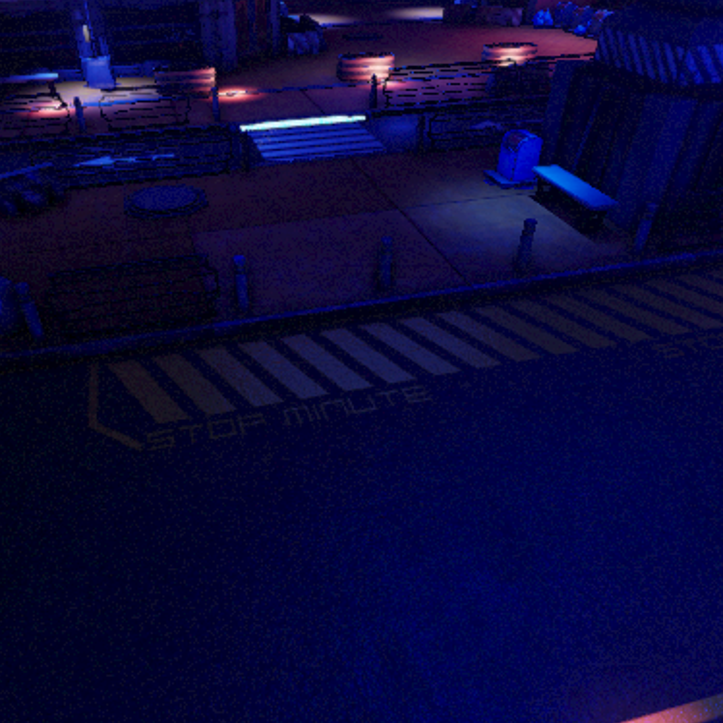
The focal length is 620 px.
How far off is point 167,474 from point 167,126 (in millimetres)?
15655

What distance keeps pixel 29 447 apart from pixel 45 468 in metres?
0.56

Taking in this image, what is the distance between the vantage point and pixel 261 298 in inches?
456

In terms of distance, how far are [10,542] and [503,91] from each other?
75.0 feet

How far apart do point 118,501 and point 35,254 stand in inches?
296

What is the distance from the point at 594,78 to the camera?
594 inches

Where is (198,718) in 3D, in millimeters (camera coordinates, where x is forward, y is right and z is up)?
(5710, -1581, -3423)

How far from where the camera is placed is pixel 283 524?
761cm

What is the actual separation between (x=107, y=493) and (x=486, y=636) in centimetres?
496

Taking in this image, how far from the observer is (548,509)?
8.08 metres

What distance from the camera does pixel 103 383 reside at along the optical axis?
380 inches

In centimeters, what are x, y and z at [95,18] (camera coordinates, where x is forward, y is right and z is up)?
(2376, -1053, 1345)

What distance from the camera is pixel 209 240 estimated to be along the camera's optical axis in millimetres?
13478

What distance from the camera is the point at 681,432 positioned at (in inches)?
370

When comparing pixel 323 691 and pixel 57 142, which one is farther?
pixel 57 142

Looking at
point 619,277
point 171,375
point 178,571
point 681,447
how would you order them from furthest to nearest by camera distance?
point 619,277, point 171,375, point 681,447, point 178,571

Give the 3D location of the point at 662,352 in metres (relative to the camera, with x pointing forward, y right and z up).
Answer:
(11.01, 5.01, 0.12)

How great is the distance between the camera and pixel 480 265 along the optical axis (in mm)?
12926

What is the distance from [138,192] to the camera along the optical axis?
15267mm

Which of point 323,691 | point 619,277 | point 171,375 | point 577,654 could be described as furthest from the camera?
point 619,277

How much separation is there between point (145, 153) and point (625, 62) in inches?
514

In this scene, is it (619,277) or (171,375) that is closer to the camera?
(171,375)

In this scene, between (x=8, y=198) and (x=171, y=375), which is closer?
(x=171, y=375)
